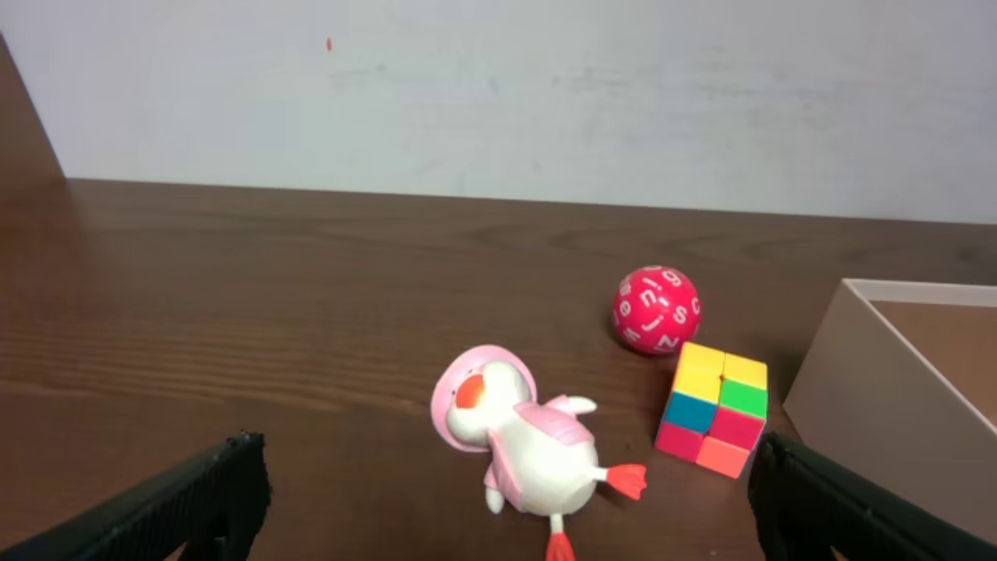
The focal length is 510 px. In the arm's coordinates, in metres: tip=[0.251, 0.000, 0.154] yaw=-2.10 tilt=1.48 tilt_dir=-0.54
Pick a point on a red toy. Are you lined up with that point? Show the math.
Red toy: at (656, 306)
Going straight down, the gripper lands: below the image
Gap right in the image ≈ 0.111 m
Gap up in the image ≈ 0.222 m
Image right, in the arm's axes = (cos(yaw), sin(yaw)) = (cos(-2.10), sin(-2.10)) = (-0.505, -0.863)
Image up, in the arm's axes = (-sin(yaw), cos(yaw)) = (0.863, -0.505)
Move = gap right × image right + gap up × image up = 0.111 × (-0.505, -0.863) + 0.222 × (0.863, -0.505) = (0.136, -0.208) m
Goal = tip + move = (0.251, 0.000) + (0.136, -0.208) = (0.387, -0.208) m
Distance to move = √(0.136² + (-0.208)²) = 0.249 m
Lined up (within 0.02 m)? 0.249 ≥ 0.02, so no
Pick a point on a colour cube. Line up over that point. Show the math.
Colour cube: at (711, 427)
Going straight down, the gripper lands: below the image
Gap right in the image ≈ 0.122 m
Gap up in the image ≈ 0.132 m
Image right, in the arm's axes = (cos(yaw), sin(yaw)) = (cos(-2.10), sin(-2.10)) = (-0.505, -0.863)
Image up, in the arm's axes = (-sin(yaw), cos(yaw)) = (0.863, -0.505)
Move = gap right × image right + gap up × image up = 0.122 × (-0.505, -0.863) + 0.132 × (0.863, -0.505) = (0.052, -0.172) m
Goal = tip + move = (0.251, 0.000) + (0.052, -0.172) = (0.303, -0.172) m
Distance to move = √(0.052² + (-0.172)²) = 0.180 m
Already lined up (within 0.02 m)? 0.180 ≥ 0.02, so no
